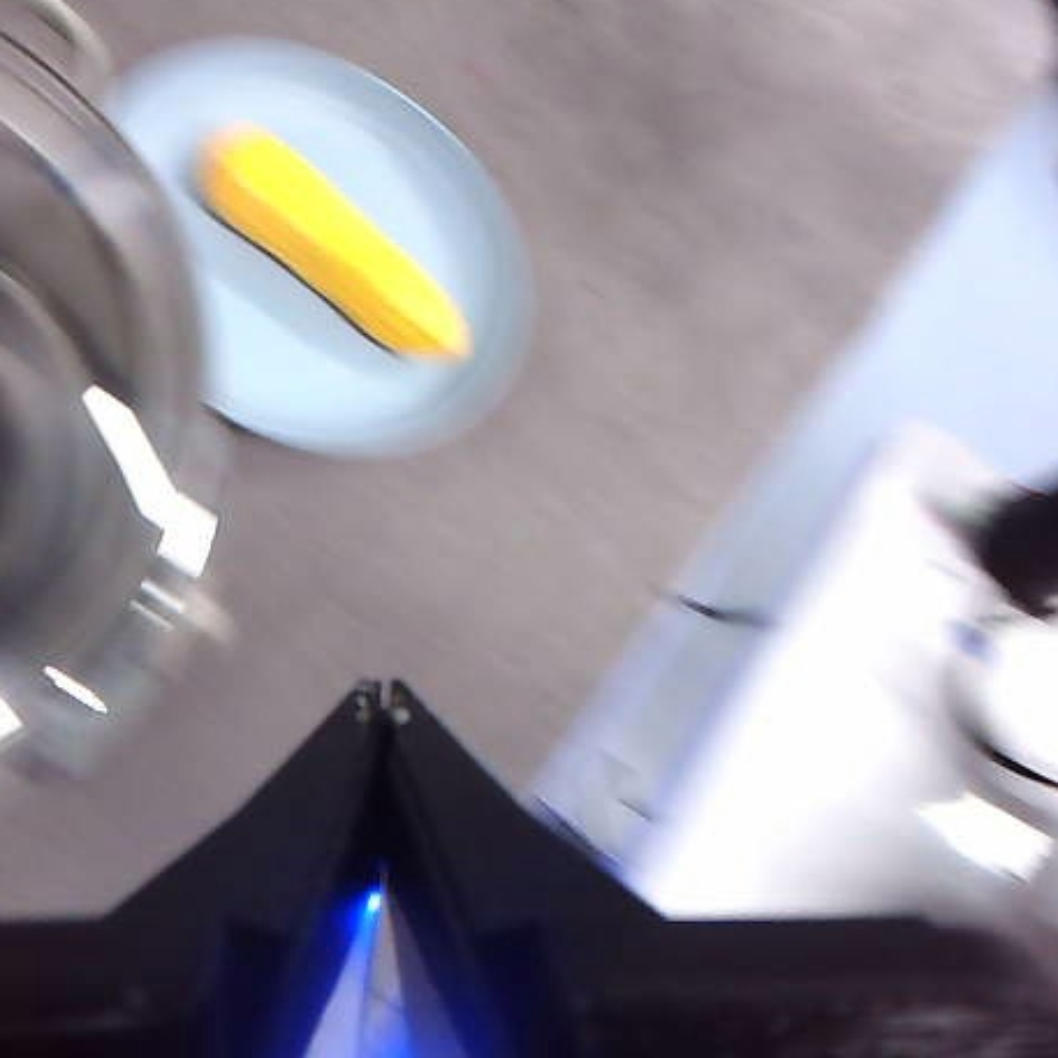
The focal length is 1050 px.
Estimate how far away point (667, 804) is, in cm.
46.1
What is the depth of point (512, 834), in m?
0.09
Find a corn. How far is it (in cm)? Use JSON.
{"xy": [258, 184], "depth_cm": 45.4}
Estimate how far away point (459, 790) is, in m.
0.10
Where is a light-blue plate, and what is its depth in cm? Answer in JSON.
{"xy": [295, 373], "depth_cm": 46.6}
